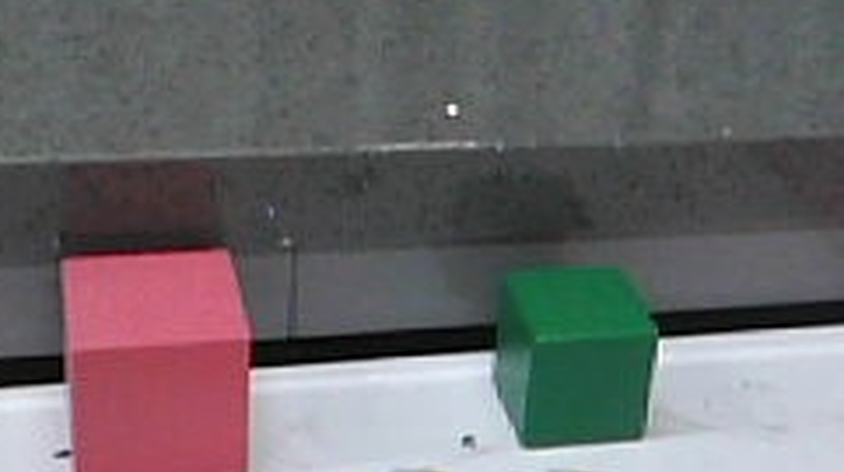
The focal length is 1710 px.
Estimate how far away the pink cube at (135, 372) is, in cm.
55.7
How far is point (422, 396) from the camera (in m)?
0.663
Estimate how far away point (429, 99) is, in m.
0.680
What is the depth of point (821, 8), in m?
0.814
